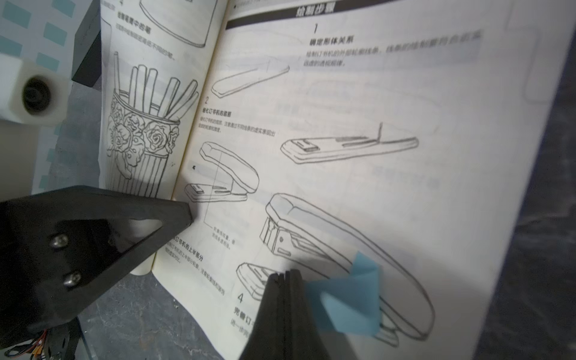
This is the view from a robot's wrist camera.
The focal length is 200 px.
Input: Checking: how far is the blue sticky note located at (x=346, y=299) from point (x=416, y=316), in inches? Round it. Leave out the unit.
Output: 1
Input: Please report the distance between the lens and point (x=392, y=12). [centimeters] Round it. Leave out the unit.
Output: 9
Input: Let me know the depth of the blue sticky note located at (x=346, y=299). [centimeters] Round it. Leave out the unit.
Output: 8
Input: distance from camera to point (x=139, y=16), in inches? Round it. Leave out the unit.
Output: 5
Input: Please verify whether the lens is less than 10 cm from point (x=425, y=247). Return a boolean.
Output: True
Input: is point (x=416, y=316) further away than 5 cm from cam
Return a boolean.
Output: True
